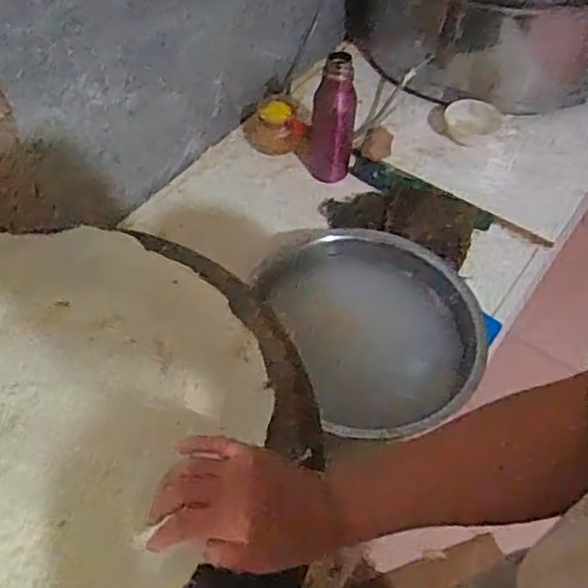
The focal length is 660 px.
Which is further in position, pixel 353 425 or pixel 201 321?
pixel 353 425

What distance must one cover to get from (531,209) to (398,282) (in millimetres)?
338

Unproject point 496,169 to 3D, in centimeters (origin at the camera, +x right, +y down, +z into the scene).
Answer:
(37.6, -23.4, 124.8)

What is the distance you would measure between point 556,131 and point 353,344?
2.154ft

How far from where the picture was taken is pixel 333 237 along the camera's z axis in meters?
1.046

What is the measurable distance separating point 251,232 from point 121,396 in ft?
1.796

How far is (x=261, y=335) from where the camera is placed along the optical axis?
0.694m

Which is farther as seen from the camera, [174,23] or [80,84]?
[174,23]

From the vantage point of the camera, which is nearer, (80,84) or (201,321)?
(201,321)

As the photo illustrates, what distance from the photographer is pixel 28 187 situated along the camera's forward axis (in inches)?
36.86

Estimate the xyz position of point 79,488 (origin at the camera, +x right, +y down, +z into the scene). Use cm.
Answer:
(-19.2, 17.3, 59.3)

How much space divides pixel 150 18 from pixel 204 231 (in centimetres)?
36.6

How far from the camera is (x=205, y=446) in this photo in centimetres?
55.3

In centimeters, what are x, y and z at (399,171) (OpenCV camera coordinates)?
(19.8, -23.4, 124.9)

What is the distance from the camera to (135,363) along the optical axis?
0.671 metres

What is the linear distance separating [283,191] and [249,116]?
0.175 meters

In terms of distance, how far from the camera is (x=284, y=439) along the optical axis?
628 millimetres

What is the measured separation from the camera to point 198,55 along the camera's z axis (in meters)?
1.143

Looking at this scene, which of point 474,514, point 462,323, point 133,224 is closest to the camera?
point 474,514

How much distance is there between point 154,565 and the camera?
21.86 inches

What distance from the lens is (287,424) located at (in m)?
0.636

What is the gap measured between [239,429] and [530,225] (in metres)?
0.749

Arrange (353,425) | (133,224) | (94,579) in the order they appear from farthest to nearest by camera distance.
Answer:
1. (133,224)
2. (353,425)
3. (94,579)
